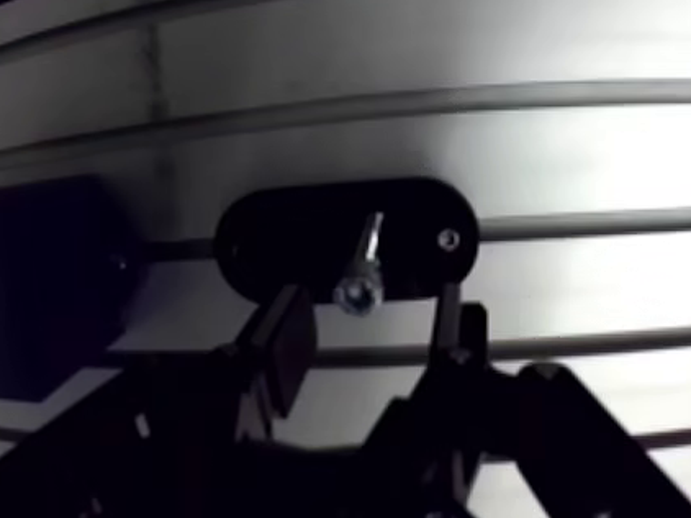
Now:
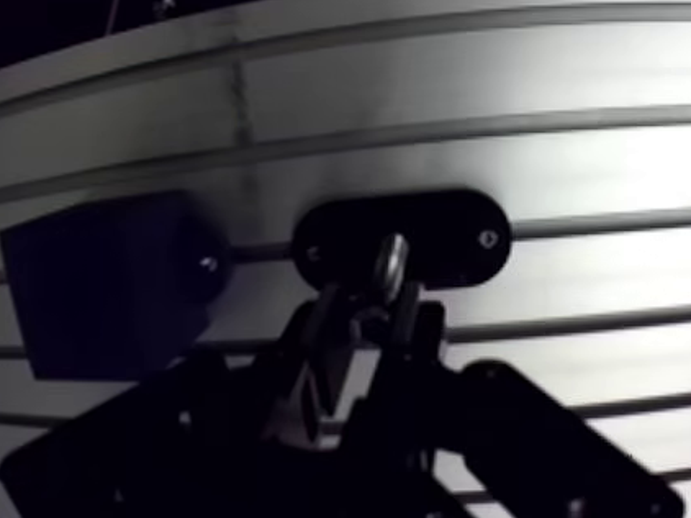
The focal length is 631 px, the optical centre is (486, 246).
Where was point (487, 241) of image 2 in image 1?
[447, 243]
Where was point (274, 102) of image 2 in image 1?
[192, 71]
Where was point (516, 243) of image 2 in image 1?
[484, 246]
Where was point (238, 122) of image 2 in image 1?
[153, 94]
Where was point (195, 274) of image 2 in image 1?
[104, 275]
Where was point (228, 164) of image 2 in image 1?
[142, 145]
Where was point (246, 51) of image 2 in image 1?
[164, 11]
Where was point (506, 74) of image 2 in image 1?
[471, 36]
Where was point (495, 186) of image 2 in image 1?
[459, 174]
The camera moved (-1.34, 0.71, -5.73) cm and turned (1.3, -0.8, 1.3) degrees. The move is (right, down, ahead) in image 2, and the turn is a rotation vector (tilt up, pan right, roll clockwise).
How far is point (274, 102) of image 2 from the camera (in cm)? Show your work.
Same point in image 1: (192, 71)
Lens distortion: too large to triangulate
Estimated depth ≈ 28.2 cm
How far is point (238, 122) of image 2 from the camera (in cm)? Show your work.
Same point in image 1: (153, 94)
Lens distortion: too large to triangulate
Estimated depth ≈ 28.4 cm
